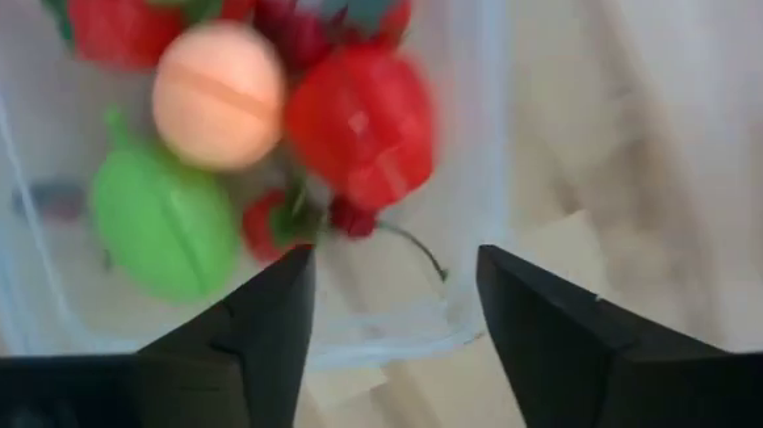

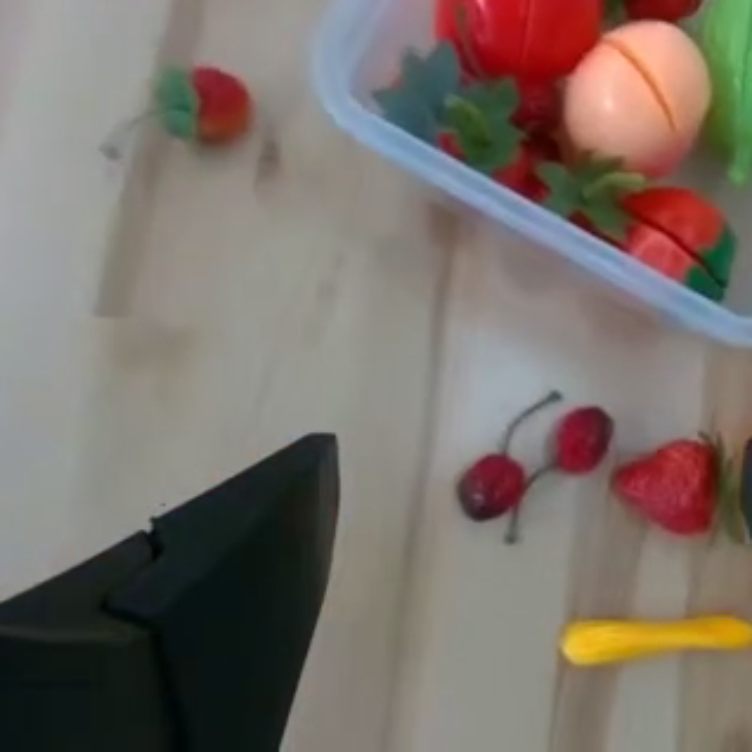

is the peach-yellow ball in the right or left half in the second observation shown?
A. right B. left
A

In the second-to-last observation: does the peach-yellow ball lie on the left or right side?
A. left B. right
A

